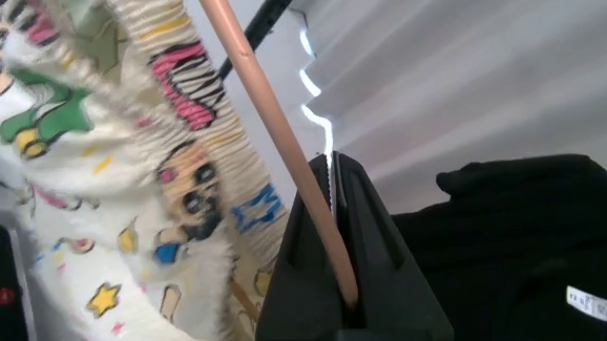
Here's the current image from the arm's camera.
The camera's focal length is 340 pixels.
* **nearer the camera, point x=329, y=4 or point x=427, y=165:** Point x=427, y=165
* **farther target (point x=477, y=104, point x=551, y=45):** Point x=477, y=104
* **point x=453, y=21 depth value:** 1040 mm
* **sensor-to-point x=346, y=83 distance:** 1378 mm
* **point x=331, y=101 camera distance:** 1463 mm
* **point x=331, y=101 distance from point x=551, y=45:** 799 mm
